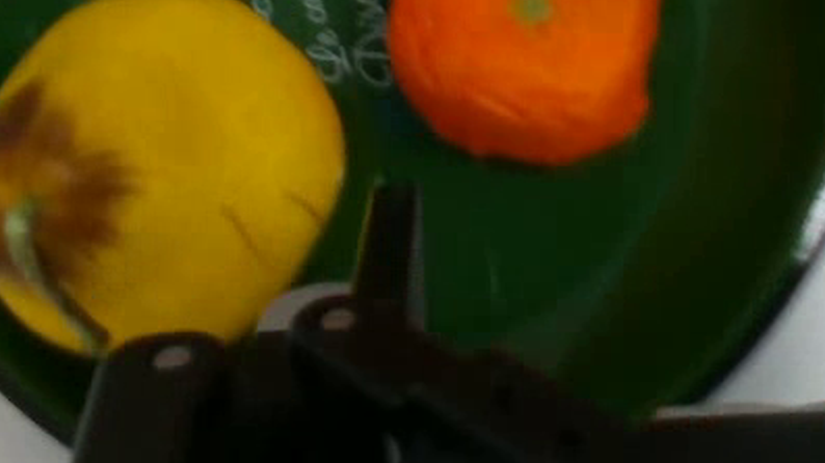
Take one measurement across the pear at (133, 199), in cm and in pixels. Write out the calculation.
Real size ≈ 7.4 cm
Endpoints: (29, 330), (272, 27)
Size in the image = √((272 - 29)² + (330 - 27)²) = 388 px
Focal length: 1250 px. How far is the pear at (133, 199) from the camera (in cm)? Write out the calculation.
Distance = focal length × real size / size in the image = 1250 × 7.4 / 388 = 23.8 cm
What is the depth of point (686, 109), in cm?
28.9
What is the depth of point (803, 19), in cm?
28.2
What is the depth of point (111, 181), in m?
0.231
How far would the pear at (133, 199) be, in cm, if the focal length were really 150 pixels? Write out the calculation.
Distance = focal length × real size / size in the image = 150 × 7.4 / 388 = 2.9 cm
